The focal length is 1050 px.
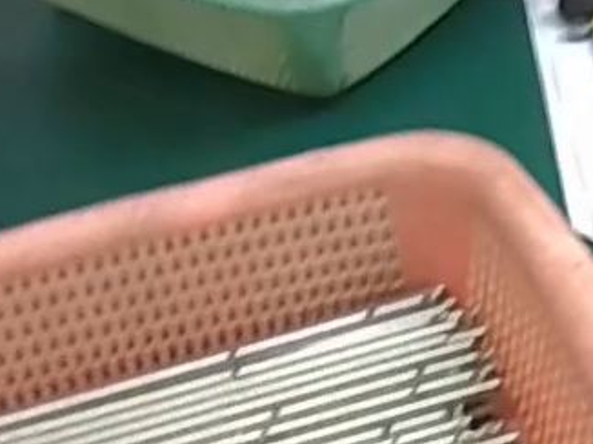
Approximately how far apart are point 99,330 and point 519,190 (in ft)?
0.52

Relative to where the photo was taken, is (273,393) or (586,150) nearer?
(273,393)

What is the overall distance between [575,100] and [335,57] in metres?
0.11

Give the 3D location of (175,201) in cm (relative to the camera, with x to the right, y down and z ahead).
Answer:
(-4.1, -0.7, 36.6)

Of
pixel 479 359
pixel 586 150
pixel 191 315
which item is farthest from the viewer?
pixel 586 150

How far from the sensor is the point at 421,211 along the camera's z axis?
36.5 centimetres

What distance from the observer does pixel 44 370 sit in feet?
1.29

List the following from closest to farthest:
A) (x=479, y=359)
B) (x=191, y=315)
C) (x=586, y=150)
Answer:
(x=479, y=359) → (x=191, y=315) → (x=586, y=150)

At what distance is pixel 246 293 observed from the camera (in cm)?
38.7

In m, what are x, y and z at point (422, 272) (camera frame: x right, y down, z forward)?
(0.046, 0.018, 0.384)

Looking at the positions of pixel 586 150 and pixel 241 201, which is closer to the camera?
pixel 241 201

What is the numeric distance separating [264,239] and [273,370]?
4.5cm

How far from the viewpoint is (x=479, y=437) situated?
0.34 metres

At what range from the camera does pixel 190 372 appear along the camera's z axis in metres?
0.37

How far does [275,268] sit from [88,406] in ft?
0.25

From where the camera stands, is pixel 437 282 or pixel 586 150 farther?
pixel 586 150

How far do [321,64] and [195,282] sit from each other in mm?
135

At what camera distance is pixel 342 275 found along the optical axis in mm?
387

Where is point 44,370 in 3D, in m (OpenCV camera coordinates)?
(-0.088, 0.052, 0.392)

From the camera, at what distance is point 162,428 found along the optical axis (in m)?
0.36

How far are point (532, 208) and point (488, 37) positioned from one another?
21.8cm

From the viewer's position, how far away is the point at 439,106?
50.9cm

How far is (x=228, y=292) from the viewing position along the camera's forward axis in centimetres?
38.6
